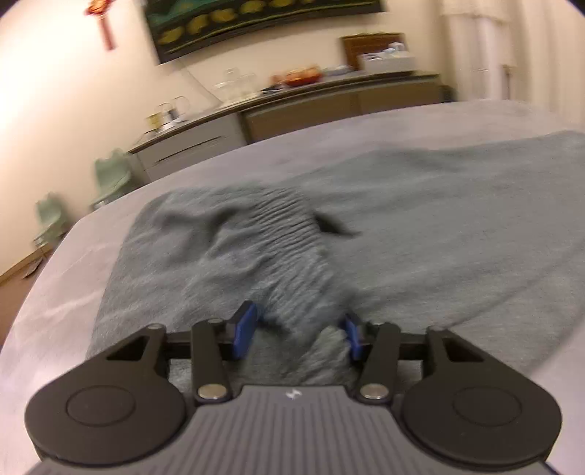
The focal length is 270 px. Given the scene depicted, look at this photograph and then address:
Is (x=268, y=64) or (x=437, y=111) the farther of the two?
(x=268, y=64)

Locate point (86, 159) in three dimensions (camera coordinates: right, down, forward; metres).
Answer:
(-1.663, -0.731, 1.624)

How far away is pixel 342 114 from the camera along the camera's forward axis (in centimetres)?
133.7

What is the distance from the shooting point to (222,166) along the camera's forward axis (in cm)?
46.8

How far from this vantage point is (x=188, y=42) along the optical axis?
4.056ft

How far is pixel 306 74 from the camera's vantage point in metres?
1.350

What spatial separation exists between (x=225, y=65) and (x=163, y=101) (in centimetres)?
49.3

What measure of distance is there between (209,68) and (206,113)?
41.1 cm

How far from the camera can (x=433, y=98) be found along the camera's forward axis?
1.290m

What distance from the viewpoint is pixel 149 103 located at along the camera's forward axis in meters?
1.509

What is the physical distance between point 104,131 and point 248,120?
121.2 centimetres

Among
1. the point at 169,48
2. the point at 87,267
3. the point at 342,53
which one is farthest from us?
the point at 342,53

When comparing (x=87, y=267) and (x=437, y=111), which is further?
(x=437, y=111)

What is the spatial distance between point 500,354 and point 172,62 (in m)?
2.037

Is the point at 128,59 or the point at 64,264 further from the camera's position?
the point at 128,59

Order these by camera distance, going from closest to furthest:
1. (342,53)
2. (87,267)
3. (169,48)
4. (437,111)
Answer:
(87,267), (437,111), (169,48), (342,53)

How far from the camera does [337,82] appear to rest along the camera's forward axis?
125.6 cm

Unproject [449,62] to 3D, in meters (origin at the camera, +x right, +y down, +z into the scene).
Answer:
(1.135, -1.396, 1.433)

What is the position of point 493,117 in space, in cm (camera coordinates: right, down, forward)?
(41.4, -27.9, 41.5)

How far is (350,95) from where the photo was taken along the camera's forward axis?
4.188ft

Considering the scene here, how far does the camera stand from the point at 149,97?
1.481m

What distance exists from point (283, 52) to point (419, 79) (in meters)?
0.875

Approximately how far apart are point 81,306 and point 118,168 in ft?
6.002
